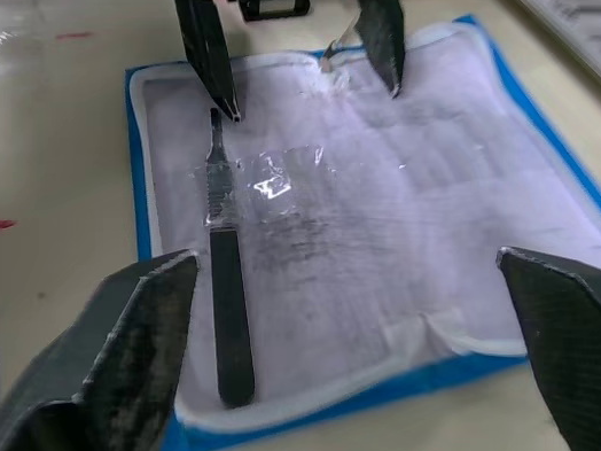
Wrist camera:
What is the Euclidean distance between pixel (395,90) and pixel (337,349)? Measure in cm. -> My estimate is 12.8 cm.
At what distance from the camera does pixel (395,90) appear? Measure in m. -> It's 0.213 m away.
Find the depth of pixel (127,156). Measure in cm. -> Its depth is about 18.9 cm.
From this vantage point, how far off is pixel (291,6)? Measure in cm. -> Maybe 24.1 cm.
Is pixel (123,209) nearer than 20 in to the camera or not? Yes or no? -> yes
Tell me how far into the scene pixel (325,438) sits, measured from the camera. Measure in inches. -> About 5.4 in from the camera.
